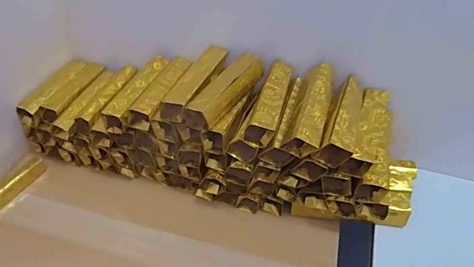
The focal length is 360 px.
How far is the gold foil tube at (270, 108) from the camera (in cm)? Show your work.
Endpoints: (287, 63), (254, 143)
Actual size: about 10.2 cm
Apparent size = sqrt((287 - 254)^2 + (143 - 63)^2) = 87 px
Depth = focal length * actual size / apparent size = 360 * 10.2 / 87 = 42.2 cm
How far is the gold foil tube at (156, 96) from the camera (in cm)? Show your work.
Endpoints: (179, 57), (132, 128)
Actual size: about 11.1 cm
Apparent size = sqrt((179 - 132)^2 + (128 - 57)^2) = 85 px
Depth = focal length * actual size / apparent size = 360 * 11.1 / 85 = 47.0 cm
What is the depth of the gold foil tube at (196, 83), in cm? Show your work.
Endpoints: (217, 47), (165, 120)
Actual size: about 10.9 cm
Apparent size = sqrt((217 - 165)^2 + (120 - 47)^2) = 90 px
Depth = focal length * actual size / apparent size = 360 * 10.9 / 90 = 43.6 cm
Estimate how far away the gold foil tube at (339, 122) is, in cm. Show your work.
Endpoints: (360, 85), (328, 167)
Actual size: about 10.0 cm
Apparent size = sqrt((360 - 328)^2 + (167 - 85)^2) = 88 px
Depth = focal length * actual size / apparent size = 360 * 10.0 / 88 = 40.9 cm
